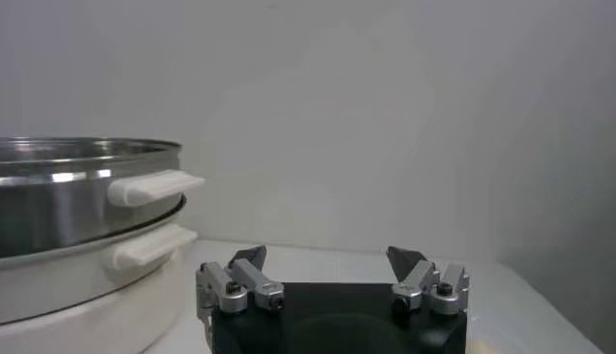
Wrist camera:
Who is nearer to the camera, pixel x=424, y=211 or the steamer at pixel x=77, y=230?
The steamer at pixel x=77, y=230

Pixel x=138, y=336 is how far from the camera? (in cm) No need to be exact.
33cm

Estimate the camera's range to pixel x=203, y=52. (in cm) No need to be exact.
60cm

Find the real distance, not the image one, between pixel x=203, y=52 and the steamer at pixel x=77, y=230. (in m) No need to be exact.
0.45m

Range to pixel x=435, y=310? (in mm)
146mm

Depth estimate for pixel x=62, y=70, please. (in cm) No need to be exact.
65cm

